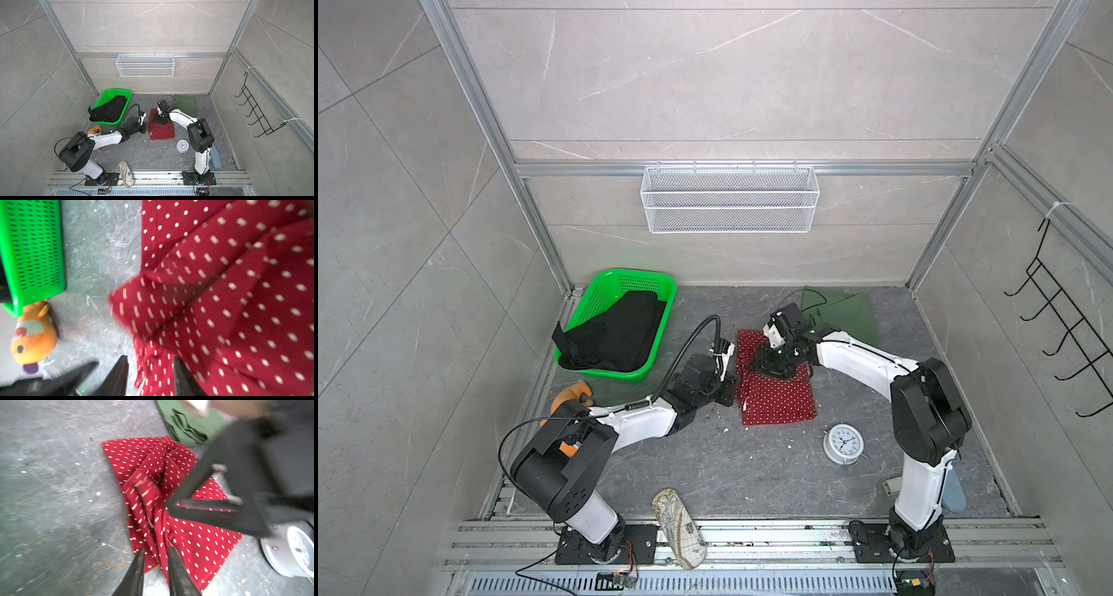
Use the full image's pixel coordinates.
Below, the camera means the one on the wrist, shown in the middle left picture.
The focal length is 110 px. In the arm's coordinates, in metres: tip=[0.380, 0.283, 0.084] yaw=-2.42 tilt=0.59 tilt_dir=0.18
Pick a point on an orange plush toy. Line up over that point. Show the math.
Orange plush toy: pixel (33, 335)
Spot straight below the gripper: (177, 328)
Offset right in the image ≈ -0.390 m
Offset up in the image ≈ -0.089 m
Image right, in the arm's axes = (cos(yaw), sin(yaw)) = (cos(-2.42), sin(-2.42)) = (-0.751, -0.661)
Image up, in the arm's axes = (-sin(yaw), cos(yaw)) = (0.661, -0.751)
Move = offset right × image right + offset up × image up = -0.390 × (-0.751, -0.661) + (-0.089) × (0.661, -0.751) = (0.234, 0.325) m
Target = tip + move = (0.380, 0.283) + (0.234, 0.325) = (0.614, 0.608) m
Distance to move = √(0.234² + 0.325²) = 0.400 m
Lined up to begin with (within 0.02 m)? 0.400 ≥ 0.02, so no
